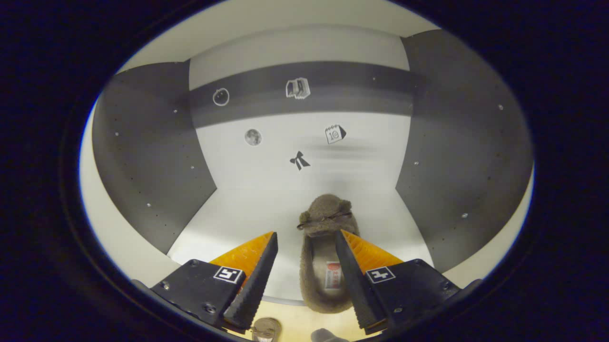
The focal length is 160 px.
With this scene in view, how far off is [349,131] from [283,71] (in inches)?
7.41

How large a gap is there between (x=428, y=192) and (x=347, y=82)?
0.267 metres

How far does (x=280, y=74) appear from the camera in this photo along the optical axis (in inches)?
8.83

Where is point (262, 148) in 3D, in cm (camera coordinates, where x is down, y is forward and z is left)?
(-6.3, 31.3, 9.2)

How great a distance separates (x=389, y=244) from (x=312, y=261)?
0.498ft

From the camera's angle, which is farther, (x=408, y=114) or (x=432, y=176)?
(x=408, y=114)

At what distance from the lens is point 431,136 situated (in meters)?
0.180

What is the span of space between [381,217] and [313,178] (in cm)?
17.9

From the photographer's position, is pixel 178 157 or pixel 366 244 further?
pixel 178 157

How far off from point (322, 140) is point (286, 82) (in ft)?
0.495

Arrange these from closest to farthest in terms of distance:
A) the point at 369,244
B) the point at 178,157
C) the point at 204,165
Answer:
the point at 369,244, the point at 178,157, the point at 204,165

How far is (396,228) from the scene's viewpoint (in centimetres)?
23.3

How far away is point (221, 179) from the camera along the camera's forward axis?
0.364 metres

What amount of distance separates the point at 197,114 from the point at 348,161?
37.6 centimetres

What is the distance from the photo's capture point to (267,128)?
288 mm

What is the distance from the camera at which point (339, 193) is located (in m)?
0.359

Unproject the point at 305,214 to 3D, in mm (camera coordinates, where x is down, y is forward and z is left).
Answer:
(61, 194, -1)

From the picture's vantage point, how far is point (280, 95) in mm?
249

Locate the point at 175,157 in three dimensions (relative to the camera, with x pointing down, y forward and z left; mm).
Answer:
(-40, 228, 270)

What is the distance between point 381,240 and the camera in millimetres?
218

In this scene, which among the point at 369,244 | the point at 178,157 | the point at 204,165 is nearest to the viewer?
the point at 369,244

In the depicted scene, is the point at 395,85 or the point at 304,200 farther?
the point at 304,200

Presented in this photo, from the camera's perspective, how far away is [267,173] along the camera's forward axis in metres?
0.348
